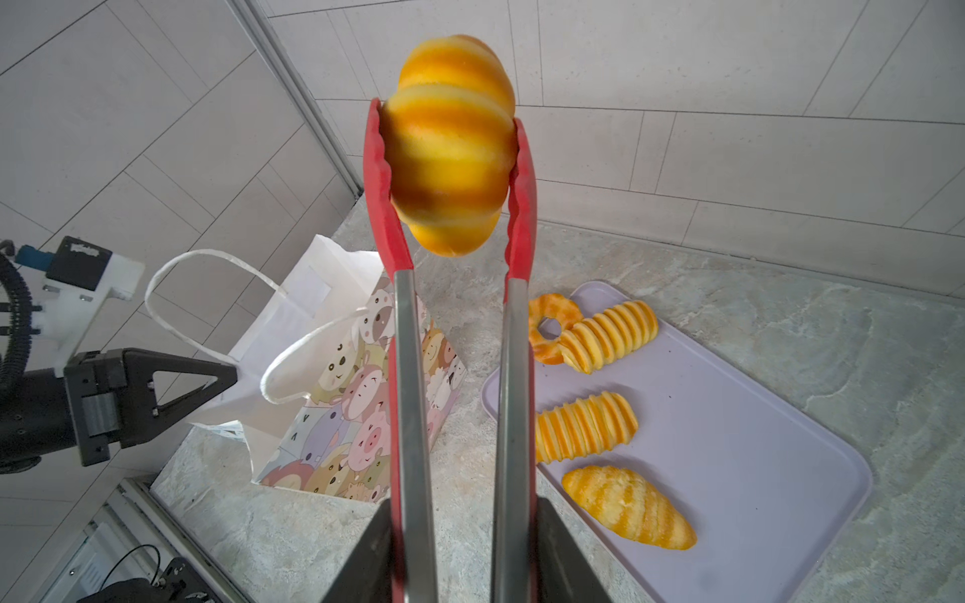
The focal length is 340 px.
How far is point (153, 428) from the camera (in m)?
0.279
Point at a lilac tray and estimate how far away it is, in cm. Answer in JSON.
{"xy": [762, 478], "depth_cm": 38.9}
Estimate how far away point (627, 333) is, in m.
0.459
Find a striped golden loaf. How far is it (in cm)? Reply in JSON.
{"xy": [618, 497], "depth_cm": 37.7}
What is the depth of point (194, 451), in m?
0.612
